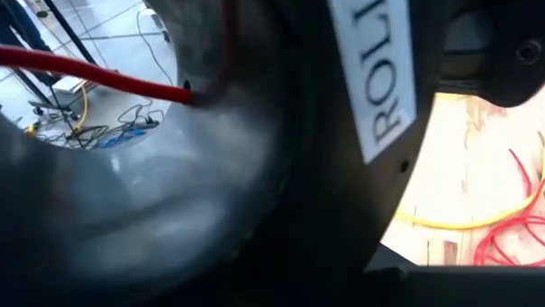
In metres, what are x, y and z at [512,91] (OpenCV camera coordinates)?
(0.059, -0.015, 0.071)

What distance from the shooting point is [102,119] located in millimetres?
2267

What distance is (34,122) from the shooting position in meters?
2.426

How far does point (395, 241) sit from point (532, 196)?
12.2 cm

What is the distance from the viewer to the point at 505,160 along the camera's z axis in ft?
0.903

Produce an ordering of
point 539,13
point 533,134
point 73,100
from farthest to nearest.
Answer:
point 73,100, point 533,134, point 539,13

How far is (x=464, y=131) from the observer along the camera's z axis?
31.3cm

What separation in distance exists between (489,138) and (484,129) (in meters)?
0.015

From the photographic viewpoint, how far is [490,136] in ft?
0.981

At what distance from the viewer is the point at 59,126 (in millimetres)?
2311

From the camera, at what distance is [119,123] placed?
2144 mm

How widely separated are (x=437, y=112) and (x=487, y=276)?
1.190 ft

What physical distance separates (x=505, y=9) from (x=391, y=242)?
219 mm

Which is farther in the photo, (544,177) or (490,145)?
(490,145)

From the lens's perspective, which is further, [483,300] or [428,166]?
[428,166]

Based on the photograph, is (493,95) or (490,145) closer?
(493,95)

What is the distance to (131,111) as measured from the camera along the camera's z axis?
7.352 ft

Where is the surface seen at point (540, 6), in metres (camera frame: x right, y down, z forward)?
(0.058, -0.032, 0.062)

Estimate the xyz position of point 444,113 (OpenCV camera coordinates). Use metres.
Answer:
(0.203, -0.048, 0.342)

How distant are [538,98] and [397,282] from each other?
1.319 feet

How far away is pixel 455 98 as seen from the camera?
13.97 inches

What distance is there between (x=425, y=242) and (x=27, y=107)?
3.256 m

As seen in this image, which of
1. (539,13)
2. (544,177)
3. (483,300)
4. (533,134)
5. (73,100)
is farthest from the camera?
(73,100)
